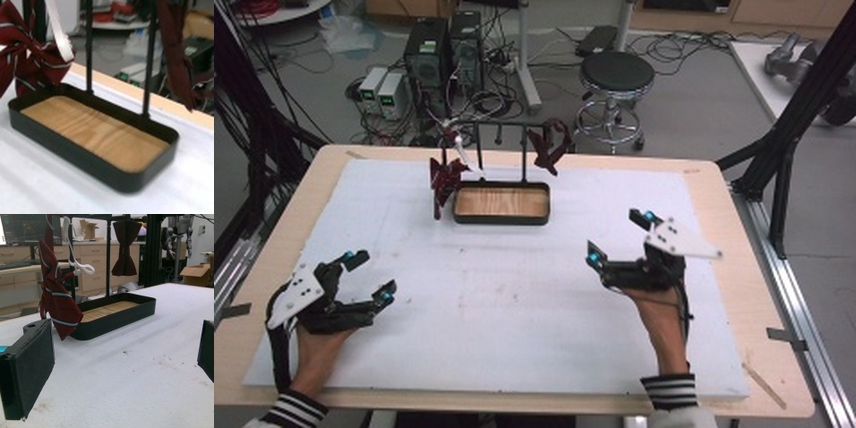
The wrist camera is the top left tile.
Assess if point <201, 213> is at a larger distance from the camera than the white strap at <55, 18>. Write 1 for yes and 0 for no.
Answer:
0
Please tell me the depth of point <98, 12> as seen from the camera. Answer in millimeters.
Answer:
2896 millimeters.
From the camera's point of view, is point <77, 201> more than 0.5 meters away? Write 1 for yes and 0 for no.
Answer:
0
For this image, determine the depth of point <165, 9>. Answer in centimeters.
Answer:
31.4 centimeters.
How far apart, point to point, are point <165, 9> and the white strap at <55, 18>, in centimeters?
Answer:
13.0 centimeters.
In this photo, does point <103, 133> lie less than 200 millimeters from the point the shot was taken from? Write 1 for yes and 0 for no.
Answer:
0
